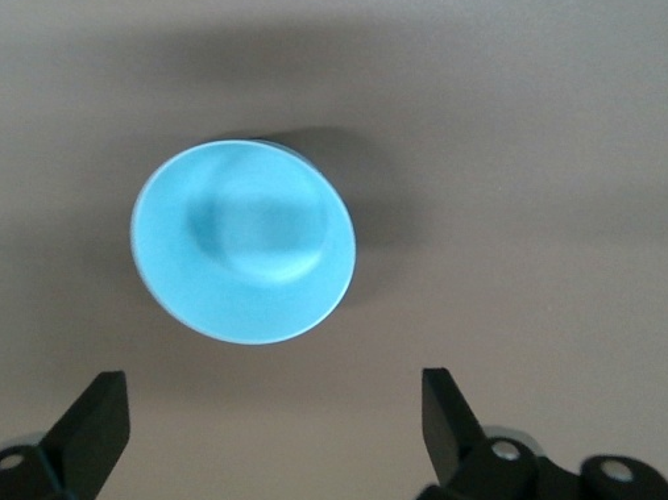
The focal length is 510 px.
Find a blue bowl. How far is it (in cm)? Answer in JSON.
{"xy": [243, 261], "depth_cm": 31.5}
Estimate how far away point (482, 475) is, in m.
0.097
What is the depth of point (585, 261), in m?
0.295
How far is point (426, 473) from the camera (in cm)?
35.8
